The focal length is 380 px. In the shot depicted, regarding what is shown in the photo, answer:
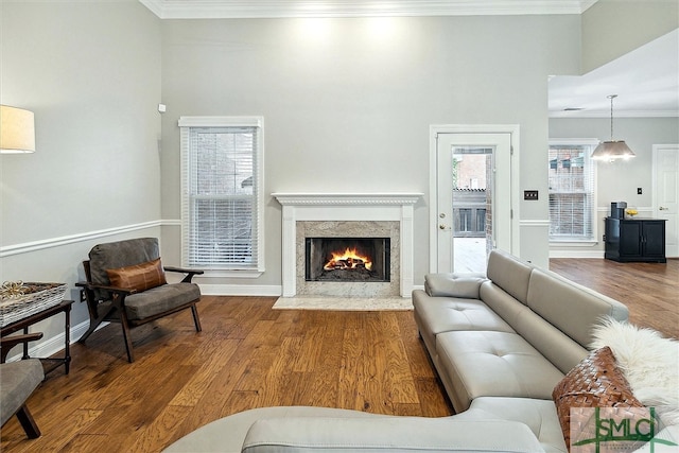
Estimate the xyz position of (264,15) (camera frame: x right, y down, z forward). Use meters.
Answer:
(-0.91, -2.58, 4.62)

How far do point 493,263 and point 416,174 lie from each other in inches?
72.6

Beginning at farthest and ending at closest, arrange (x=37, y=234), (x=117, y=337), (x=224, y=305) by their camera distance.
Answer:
1. (x=224, y=305)
2. (x=117, y=337)
3. (x=37, y=234)

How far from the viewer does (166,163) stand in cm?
475

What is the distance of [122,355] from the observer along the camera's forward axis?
303 centimetres

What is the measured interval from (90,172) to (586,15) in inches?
220

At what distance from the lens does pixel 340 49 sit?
4629 millimetres

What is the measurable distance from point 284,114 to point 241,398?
3.39 metres

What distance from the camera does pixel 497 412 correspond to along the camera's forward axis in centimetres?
150

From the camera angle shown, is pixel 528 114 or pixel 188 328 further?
pixel 528 114

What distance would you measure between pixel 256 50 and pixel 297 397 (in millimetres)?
4036

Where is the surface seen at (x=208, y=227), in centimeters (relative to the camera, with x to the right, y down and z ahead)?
(-166, 1, 479)

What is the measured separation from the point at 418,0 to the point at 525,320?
3.92m

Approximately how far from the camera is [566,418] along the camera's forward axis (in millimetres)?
1230

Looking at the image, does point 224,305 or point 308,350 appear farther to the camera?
point 224,305

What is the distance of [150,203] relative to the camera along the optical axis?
454 cm

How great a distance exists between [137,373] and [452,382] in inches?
86.0

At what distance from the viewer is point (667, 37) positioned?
357cm

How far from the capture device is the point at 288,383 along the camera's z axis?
2572 millimetres

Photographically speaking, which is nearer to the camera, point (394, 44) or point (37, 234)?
point (37, 234)

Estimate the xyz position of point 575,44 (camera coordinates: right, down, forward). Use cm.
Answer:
(283, -219, 454)

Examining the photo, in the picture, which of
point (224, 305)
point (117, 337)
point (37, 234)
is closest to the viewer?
point (37, 234)

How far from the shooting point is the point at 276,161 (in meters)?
4.73
